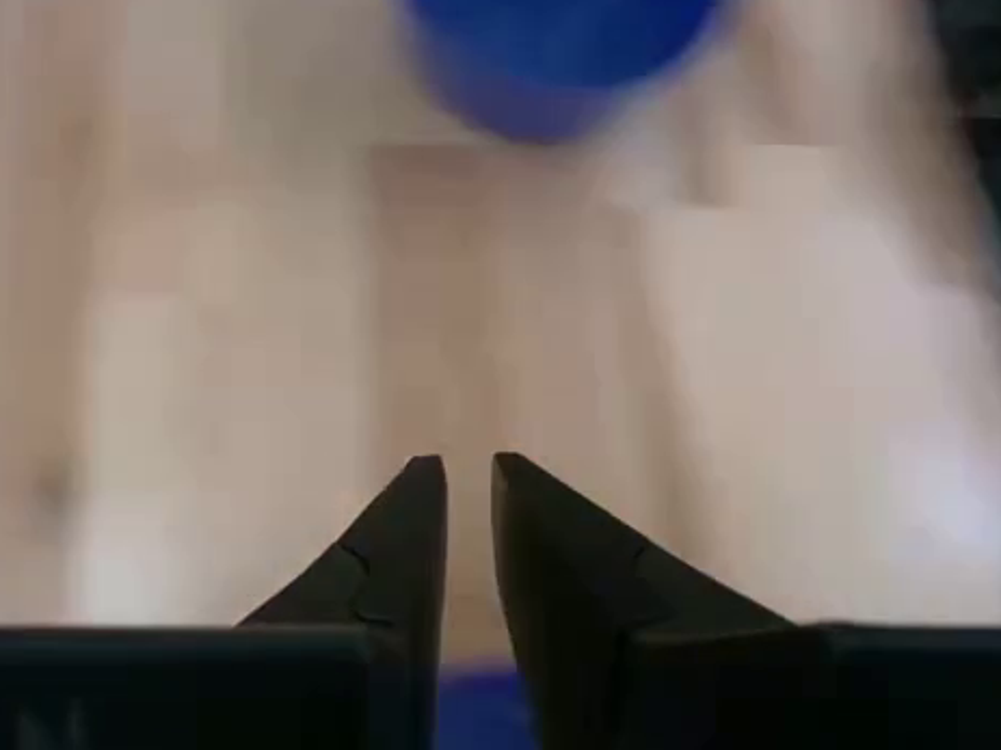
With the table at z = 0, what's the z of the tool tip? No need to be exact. Around 0.13 m.
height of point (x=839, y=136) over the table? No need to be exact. Around 0.00 m.
